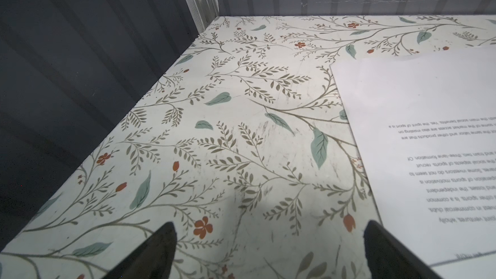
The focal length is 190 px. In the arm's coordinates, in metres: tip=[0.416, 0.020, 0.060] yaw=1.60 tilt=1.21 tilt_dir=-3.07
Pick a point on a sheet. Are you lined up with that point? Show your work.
Sheet: at (270, 226)
Going straight down, the gripper lands at: (276, 253)
Gap right in the picture ~ -0.004 m
Gap up in the picture ~ 0.016 m
Picture right, in the arm's axes = (cos(yaw), sin(yaw)) = (cos(1.60), sin(1.60)) = (-0.029, 1.000)
Picture up, in the arm's axes = (-sin(yaw), cos(yaw)) = (-1.000, -0.029)
Move = gap right * picture right + gap up * picture up = -0.004 * (-0.029, 1.000) + 0.016 * (-1.000, -0.029) = (-0.016, -0.004) m
Target = tip + move = (0.416, 0.020) + (-0.016, -0.004) = (0.400, 0.016) m
Distance to move = sqrt((-0.016)**2 + (-0.004)**2) = 0.016 m
Lined up (within 0.02 m)? 0.016 < 0.02, so yes
